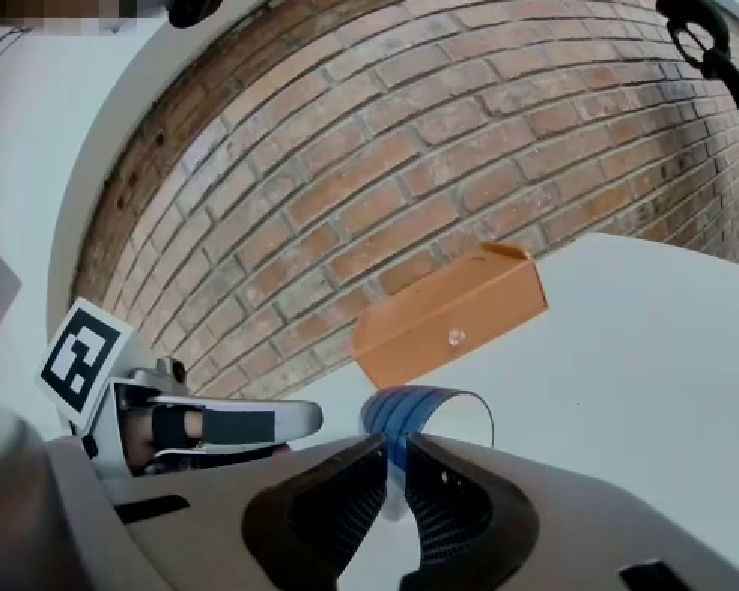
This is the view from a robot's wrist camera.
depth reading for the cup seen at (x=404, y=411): 12.9 centimetres
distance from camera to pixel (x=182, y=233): 40.0 centimetres
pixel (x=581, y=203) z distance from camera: 30.6 centimetres
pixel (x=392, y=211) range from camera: 35.6 centimetres
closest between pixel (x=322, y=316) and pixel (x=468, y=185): pixel (x=468, y=185)
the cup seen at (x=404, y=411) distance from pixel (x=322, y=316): 31.1 centimetres
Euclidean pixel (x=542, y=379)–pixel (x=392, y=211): 30.8 centimetres
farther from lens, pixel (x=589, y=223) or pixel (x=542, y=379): pixel (x=589, y=223)
